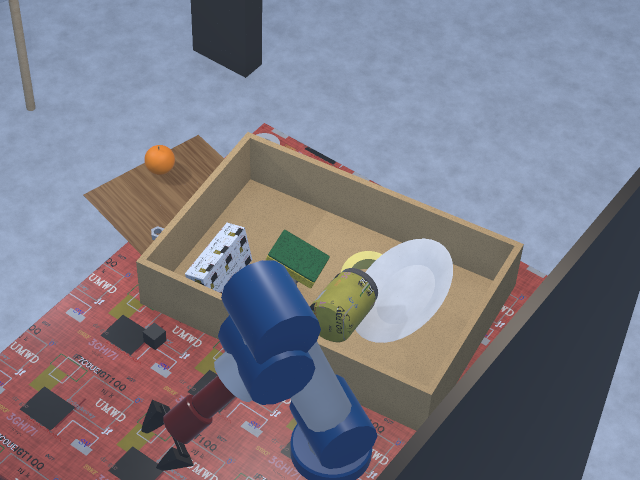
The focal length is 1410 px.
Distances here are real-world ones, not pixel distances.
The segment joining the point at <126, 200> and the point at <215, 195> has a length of 0.7 feet.
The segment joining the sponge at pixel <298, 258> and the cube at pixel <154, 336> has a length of 1.0 feet.
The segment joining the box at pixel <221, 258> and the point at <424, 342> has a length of 1.3 feet.
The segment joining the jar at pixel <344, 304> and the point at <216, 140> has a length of 6.0 feet.
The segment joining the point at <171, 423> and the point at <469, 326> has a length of 2.0 feet.
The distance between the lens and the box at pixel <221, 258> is 8.6 feet.
